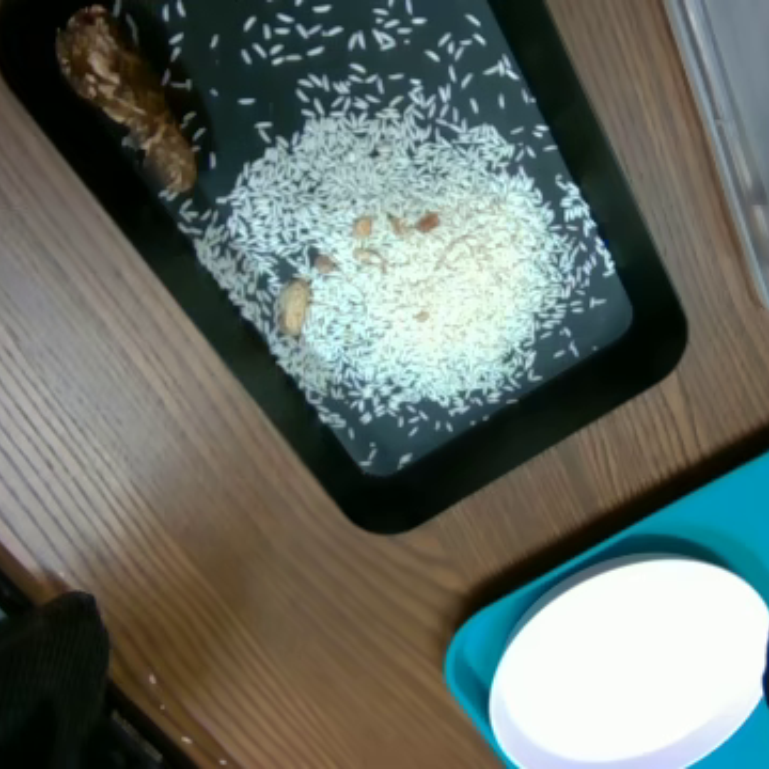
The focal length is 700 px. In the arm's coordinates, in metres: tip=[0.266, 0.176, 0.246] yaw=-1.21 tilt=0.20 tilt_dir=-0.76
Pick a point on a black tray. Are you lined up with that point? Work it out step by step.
Black tray: pixel (391, 503)
Going straight down, the gripper lands at: (346, 268)
Error right in the picture ≈ 0.019 m
Error up in the picture ≈ -0.123 m
Picture right, in the arm's axes = (cos(yaw), sin(yaw)) = (cos(-1.21), sin(-1.21)) = (0.353, -0.936)
Picture up, in the arm's axes = (-sin(yaw), cos(yaw)) = (0.936, 0.353)
Move = error right × picture right + error up × picture up = 0.019 × (0.353, -0.936) + (-0.123) × (0.936, 0.353) = (-0.108, -0.061) m
Goal = tip + move = (0.266, 0.176) + (-0.108, -0.061) = (0.158, 0.115) m
Distance to move = √((-0.108)² + (-0.061)²) = 0.124 m
Lined up (within 0.02 m)? 0.124 ≥ 0.02, so no
